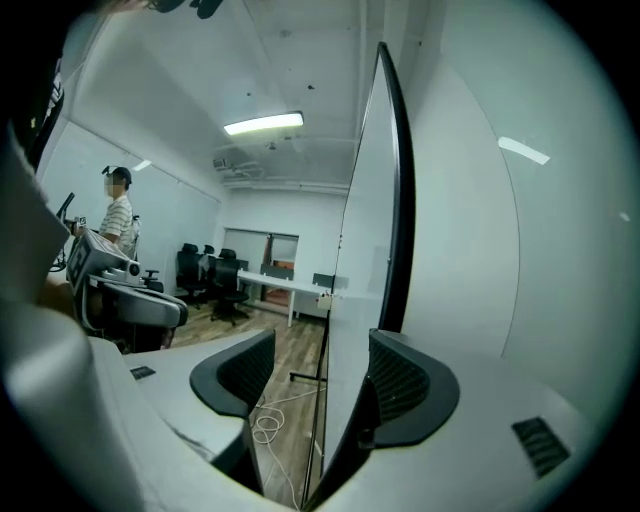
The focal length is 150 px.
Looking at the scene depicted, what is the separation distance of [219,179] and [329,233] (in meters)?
2.930

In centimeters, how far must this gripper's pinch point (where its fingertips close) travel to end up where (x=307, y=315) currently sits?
312.6

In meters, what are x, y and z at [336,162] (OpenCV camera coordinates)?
(0.347, -1.987, 2.901)

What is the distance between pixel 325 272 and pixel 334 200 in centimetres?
153.0

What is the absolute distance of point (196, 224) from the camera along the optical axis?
102.94 inches

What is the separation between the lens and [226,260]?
253.6 centimetres

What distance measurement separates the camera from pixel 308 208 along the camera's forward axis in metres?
3.148

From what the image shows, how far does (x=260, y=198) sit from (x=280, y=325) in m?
2.835

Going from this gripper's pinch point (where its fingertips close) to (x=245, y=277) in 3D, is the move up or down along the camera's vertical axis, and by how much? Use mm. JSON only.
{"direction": "down", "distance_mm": 353}

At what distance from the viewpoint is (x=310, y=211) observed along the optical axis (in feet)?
10.289

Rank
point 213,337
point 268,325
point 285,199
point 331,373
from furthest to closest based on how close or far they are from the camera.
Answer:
point 285,199, point 268,325, point 213,337, point 331,373

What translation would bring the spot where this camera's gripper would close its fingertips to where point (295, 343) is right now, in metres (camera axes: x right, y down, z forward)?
(-0.346, 1.205, 1.843)

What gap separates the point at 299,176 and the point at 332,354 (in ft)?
12.615

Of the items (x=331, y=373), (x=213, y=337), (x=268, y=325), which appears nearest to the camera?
(x=331, y=373)

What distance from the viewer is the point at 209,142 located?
7.636 feet

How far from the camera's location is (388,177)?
5.64 inches

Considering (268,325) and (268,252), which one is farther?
(268,252)

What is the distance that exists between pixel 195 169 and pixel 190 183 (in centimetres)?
31.7

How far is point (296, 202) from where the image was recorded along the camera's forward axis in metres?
3.199

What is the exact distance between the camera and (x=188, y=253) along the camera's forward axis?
7.807 ft

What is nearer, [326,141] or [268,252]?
[326,141]

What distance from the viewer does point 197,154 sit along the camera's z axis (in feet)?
7.188

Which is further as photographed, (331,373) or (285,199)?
(285,199)

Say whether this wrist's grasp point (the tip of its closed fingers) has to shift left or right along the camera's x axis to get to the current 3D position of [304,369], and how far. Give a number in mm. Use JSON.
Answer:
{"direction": "left", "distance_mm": 167}

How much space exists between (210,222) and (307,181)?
240.2 cm

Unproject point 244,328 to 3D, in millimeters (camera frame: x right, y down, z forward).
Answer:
(-1178, 1139, 2060)

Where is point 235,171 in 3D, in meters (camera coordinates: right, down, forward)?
(-1.921, -1.905, 2.885)
